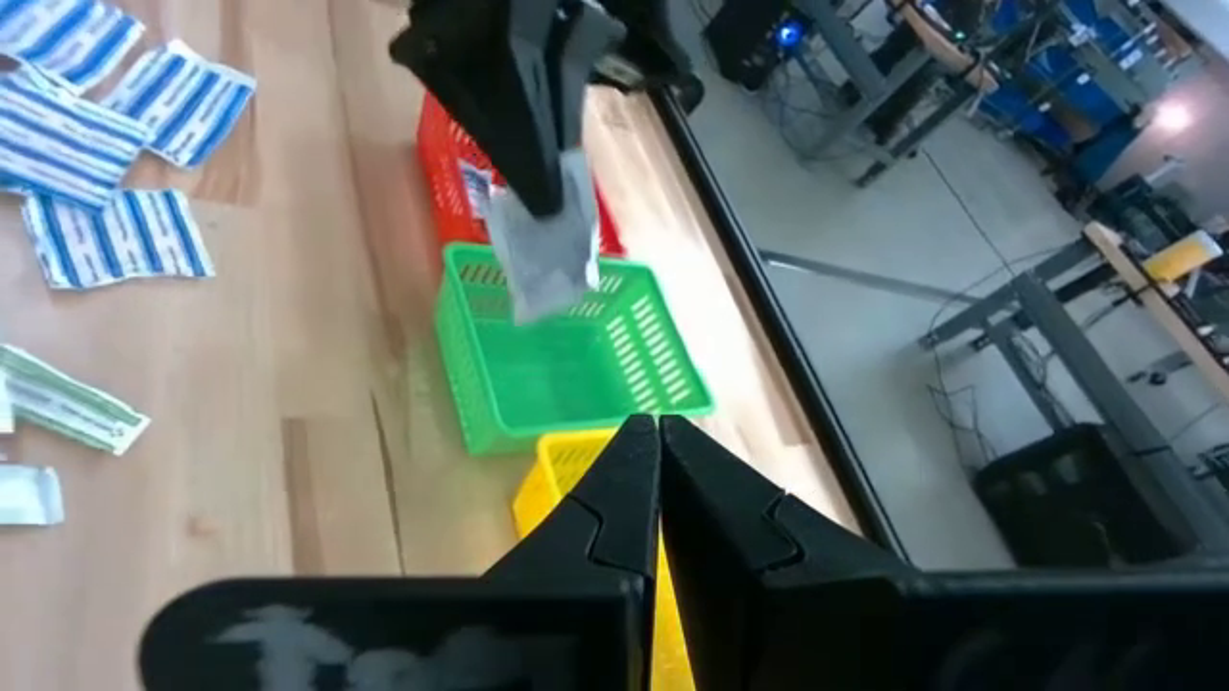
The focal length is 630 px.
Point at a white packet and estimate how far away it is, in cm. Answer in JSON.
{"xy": [31, 501], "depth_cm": 21.9}
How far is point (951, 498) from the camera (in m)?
2.311
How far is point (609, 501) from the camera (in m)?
0.072
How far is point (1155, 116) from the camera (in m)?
3.714
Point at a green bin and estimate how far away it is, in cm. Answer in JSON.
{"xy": [557, 375], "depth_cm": 40.6}
